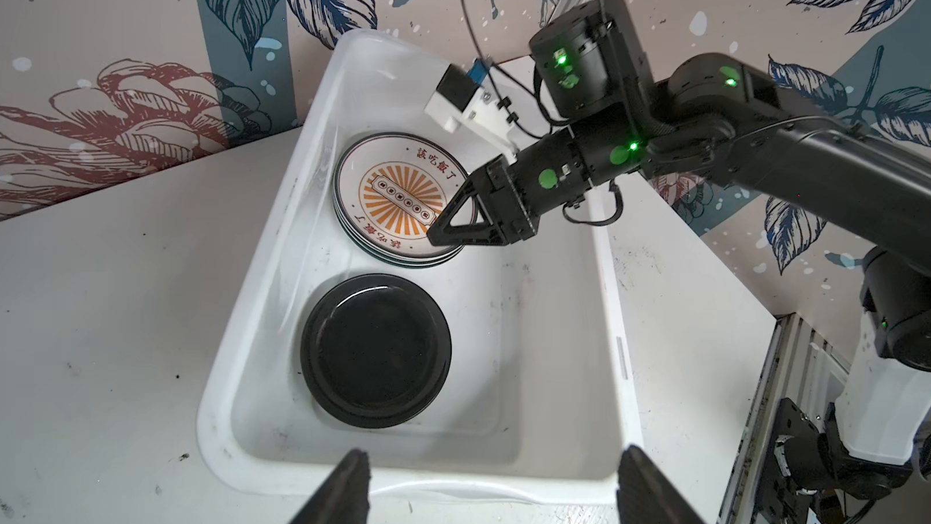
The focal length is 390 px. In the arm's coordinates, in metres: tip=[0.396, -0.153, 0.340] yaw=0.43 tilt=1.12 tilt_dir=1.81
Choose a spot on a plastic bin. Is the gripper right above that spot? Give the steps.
Plastic bin: pixel (528, 426)
Where the gripper would land: (350, 522)
Offset right in the image ≈ 0.174 m
Offset up in the image ≈ 0.083 m
Image right, in the arm's axes = (cos(yaw), sin(yaw)) = (cos(0.43), sin(0.43)) = (0.909, 0.417)
Image up, in the arm's axes = (-sin(yaw), cos(yaw)) = (-0.417, 0.909)
Move = offset right × image right + offset up × image up = 0.174 × (0.909, 0.417) + 0.083 × (-0.417, 0.909) = (0.124, 0.148) m
Target = tip + move = (0.396, -0.153) + (0.124, 0.148) = (0.520, -0.005) m
Length of the move = √(0.124² + 0.148²) = 0.193 m
Lined up (within 0.02 m)? 0.193 ≥ 0.02, so no
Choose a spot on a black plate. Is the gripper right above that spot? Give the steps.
Black plate: pixel (374, 342)
Where the gripper would land: (350, 522)
Offset right in the image ≈ -0.005 m (as if seen from straight overhead; perspective puts the point's pixel right of the landing spot)
Offset up in the image ≈ 0.147 m
Image right, in the arm's axes = (cos(yaw), sin(yaw)) = (cos(0.43), sin(0.43)) = (0.909, 0.417)
Image up, in the arm's axes = (-sin(yaw), cos(yaw)) = (-0.417, 0.909)
Move = offset right × image right + offset up × image up = -0.005 × (0.909, 0.417) + 0.147 × (-0.417, 0.909) = (-0.066, 0.132) m
Target = tip + move = (0.396, -0.153) + (-0.066, 0.132) = (0.330, -0.021) m
Length of the move = √((-0.066)² + 0.132²) = 0.148 m
Lined up (within 0.02 m)? 0.148 ≥ 0.02, so no
